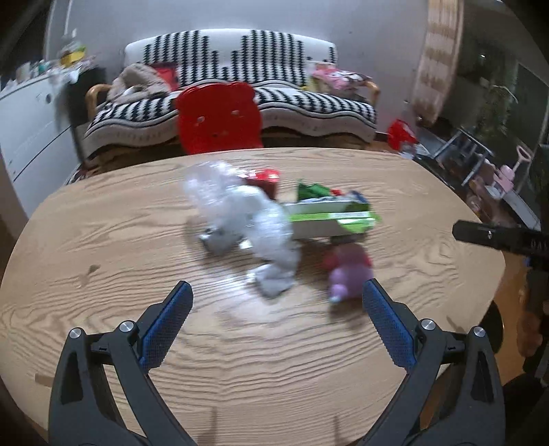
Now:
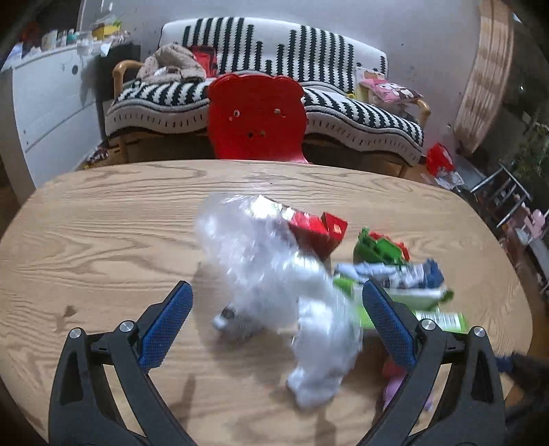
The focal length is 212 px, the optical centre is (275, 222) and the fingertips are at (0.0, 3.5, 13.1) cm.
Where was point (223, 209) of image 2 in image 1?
[201, 169]
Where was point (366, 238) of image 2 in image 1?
[301, 185]
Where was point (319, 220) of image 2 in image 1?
[262, 173]
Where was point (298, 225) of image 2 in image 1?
[250, 178]
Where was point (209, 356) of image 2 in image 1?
[199, 268]
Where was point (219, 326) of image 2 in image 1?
[203, 238]
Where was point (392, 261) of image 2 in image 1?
[323, 197]
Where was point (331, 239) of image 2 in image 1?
[271, 183]
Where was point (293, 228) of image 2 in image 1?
[249, 181]
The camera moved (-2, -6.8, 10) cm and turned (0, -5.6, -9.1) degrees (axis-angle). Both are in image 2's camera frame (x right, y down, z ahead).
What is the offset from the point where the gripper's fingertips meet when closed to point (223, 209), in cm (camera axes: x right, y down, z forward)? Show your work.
Match in image 1: (201, 169)
Lens distortion: too large to triangulate
Depth by eye ≈ 14.9 cm
Right of the camera = (x - centre x) * depth / focal length = (223 - 275) * 14.9 / 212 = -3.7 cm
Down from the camera = (y - centre y) * depth / focal length = (209 - 222) * 14.9 / 212 = -0.9 cm
From the fingertips = (right, down, depth) - fingertips = (-3.7, -0.9, 14.9) - (0.0, 3.5, 13.1) = (-3.7, -4.4, 1.8) cm
Would closing now pinch that exact spot? no
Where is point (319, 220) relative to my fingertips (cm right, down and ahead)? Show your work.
Match in image 1: (262, 173)
Lens distortion: small
Without the rotation = (262, 173) rotated by (0, 5.6, 9.1) degrees = (291, 173)
Parallax in y = 173 - 220 = -47 px
Pixels from centre = 173 - 222 = -49 px
Depth = (focal length * move down - pixels from centre * move ahead) / parallax = (212 * (-6.8) - (-49) * 10) / (-47) = (-1441.6 - (-490)) / (-47) = -951.6 / (-47) = 20.2 cm
Right of the camera ≈ 4.3 cm
Down from the camera ≈ -0.3 cm
From the fingertips = (right, down, depth) - fingertips = (4.3, -0.3, 20.2) - (0.0, 3.5, 13.1) = (4.3, -3.8, 7.1) cm
Would closing now pinch that exact spot? no
